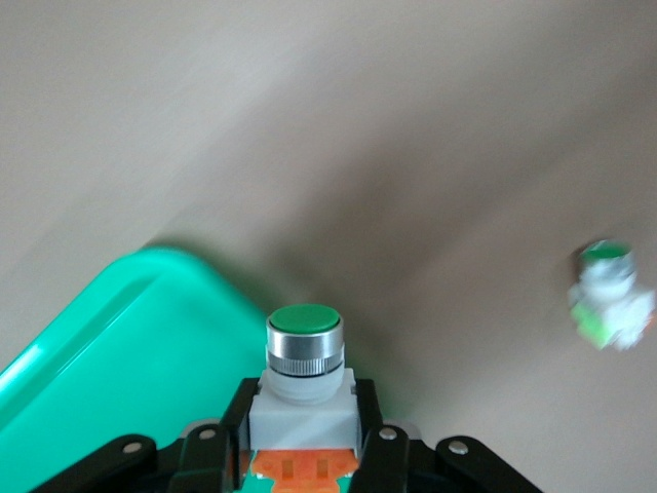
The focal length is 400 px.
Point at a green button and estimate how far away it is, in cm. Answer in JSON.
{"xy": [295, 318], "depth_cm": 14.9}
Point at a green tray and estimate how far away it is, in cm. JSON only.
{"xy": [149, 353], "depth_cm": 26.8}
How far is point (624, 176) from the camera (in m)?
0.257
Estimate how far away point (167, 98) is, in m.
0.215
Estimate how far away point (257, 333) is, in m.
0.241
